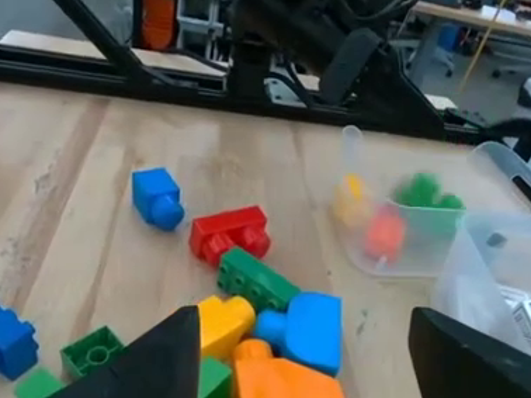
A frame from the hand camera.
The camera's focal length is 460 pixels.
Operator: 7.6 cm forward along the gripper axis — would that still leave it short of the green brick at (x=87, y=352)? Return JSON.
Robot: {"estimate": true}
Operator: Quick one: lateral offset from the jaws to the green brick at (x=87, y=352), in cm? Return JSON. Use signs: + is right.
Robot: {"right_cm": -12.2}
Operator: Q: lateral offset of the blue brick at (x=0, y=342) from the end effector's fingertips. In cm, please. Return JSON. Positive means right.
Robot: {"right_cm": -16.3}
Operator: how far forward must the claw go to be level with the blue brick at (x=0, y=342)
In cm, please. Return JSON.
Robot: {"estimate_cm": 12.7}
